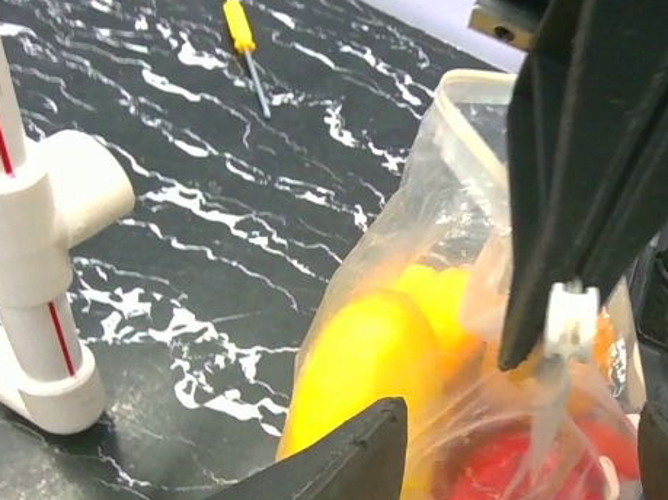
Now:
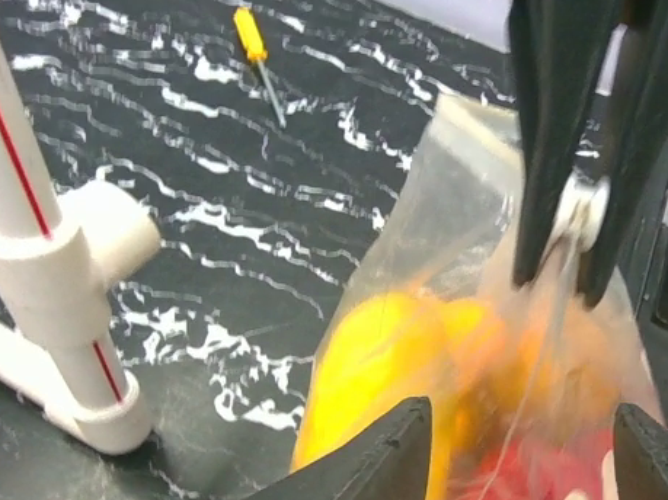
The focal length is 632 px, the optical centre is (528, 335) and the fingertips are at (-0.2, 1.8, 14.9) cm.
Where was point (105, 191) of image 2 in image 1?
[78, 139]
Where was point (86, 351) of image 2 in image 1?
[41, 312]
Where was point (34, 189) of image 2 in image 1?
[0, 120]
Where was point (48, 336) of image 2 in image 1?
[0, 292]
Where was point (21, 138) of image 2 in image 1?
out of view
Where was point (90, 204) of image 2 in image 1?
[60, 152]
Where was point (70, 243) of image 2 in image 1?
[34, 187]
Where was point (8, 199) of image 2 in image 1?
out of view
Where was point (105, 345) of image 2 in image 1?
[62, 309]
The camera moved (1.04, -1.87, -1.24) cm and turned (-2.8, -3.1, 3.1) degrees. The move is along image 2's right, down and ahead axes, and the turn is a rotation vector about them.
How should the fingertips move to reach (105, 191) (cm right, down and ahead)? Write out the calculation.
Match in image 1: (78, 139)
Lens distortion: small
Without the rotation = (78, 139) rotated by (2.8, 3.1, -3.1) degrees = (111, 136)
Disparity in y = 136 - 191 = -55 px
Pixels from centre = 136 - 335 = -199 px
Depth = (focal length * move down - pixels from centre * move ahead) / disparity = (632 * (-1.87) - (-199) * (-1.24)) / (-55) = (-1181.84 - 246.76) / (-55) = -1428.6 / (-55) = 26.0 cm
Right of the camera ≈ -17.7 cm
Down from the camera ≈ -6.1 cm
Offset = (right, down, depth) - fingertips = (-17.7, -6.1, 26.0) - (-0.2, 1.8, 14.9) = (-17.5, -7.9, 11.1) cm
Between the fingers? no
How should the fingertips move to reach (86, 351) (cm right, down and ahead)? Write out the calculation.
Match in image 1: (41, 312)
Lens distortion: small
Without the rotation = (41, 312) rotated by (2.8, 3.1, -3.1) degrees = (91, 307)
Disparity in y = 307 - 351 = -44 px
Pixels from centre = 307 - 335 = -28 px
Depth = (focal length * move down - pixels from centre * move ahead) / disparity = (632 * (-1.87) - (-28) * (-1.24)) / (-44) = (-1181.84 - 34.72) / (-44) = -1216.56 / (-44) = 27.6 cm
Right of the camera ≈ -19.6 cm
Down from the camera ≈ 0.7 cm
Offset = (right, down, depth) - fingertips = (-19.6, 0.7, 27.6) - (-0.2, 1.8, 14.9) = (-19.4, -1.1, 12.7) cm
Between the fingers? no
